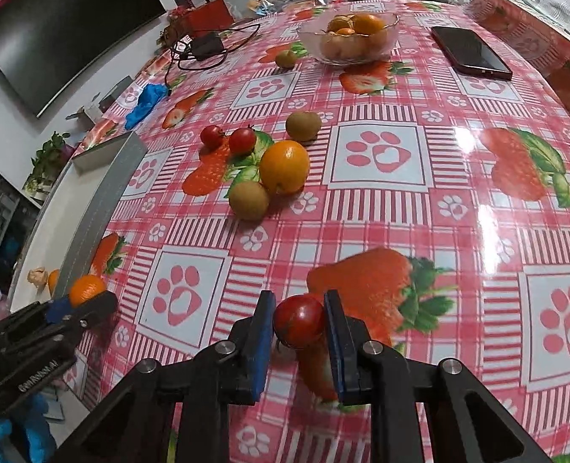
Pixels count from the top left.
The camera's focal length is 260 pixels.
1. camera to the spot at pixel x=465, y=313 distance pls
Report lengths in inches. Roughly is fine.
~4 in
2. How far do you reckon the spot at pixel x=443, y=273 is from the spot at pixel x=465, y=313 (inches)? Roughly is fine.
~1 in
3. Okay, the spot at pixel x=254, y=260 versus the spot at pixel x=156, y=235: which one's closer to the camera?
the spot at pixel x=254, y=260
